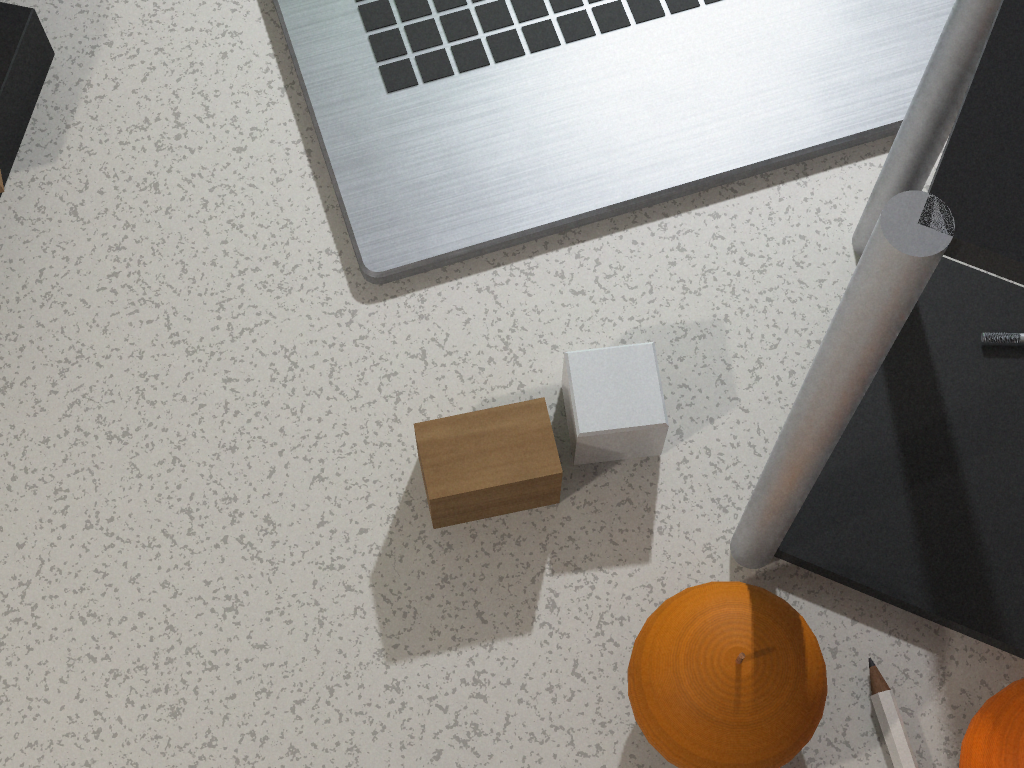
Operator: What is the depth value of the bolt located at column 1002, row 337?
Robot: Roughly 78.3 cm.
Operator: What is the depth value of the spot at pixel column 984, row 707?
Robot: Roughly 69.2 cm.
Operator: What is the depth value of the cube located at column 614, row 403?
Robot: Roughly 74.4 cm.
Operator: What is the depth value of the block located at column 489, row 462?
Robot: Roughly 73.0 cm.
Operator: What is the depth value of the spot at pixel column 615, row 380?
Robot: Roughly 74.8 cm.
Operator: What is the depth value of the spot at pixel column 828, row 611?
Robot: Roughly 75.2 cm.
